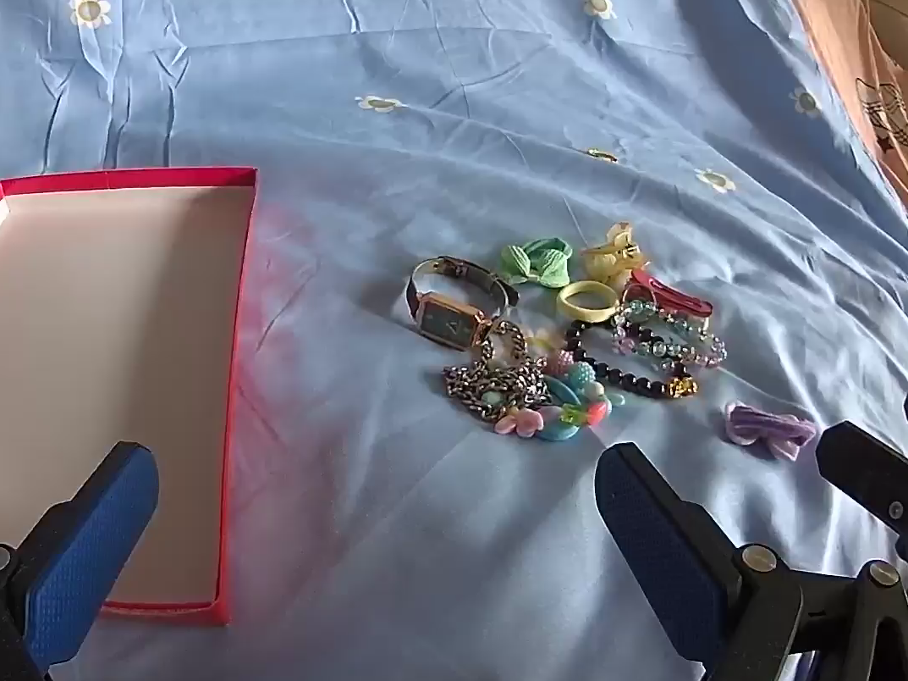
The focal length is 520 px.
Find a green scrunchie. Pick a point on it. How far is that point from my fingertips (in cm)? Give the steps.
Where the fingertips would meet: at (377, 434), depth ≈ 13.1 cm
Green scrunchie: at (540, 262), depth ≈ 29.0 cm
Forward = object depth - fingertip depth = 29.0 - 13.1 = 15.9 cm
Right of the fingertips ≈ 9.3 cm
Down from the fingertips ≈ -5.5 cm
Straight-line distance = √(forward² + right² + down²) = √(15.9² + 9.3² + (-5.5)²) = 19.2 cm
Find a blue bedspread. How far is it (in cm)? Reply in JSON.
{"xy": [442, 652], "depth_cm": 14.3}
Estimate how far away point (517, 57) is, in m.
0.519
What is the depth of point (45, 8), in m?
0.396
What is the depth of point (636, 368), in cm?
24.9
